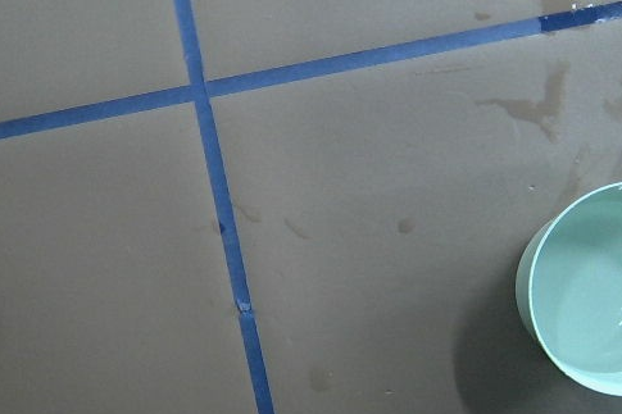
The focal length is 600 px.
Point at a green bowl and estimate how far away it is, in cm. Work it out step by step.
Position in the image: (617, 291)
Edge pixels: (604, 186), (604, 392)
Size in the image = 392 - 186 = 206 px
True size ≈ 11.7 cm
Distance = focal length × true size / size in the image = 600 × 11.7 / 206 = 34.1 cm
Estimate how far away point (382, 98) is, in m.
0.359
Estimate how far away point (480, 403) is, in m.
0.368
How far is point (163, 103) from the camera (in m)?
0.353
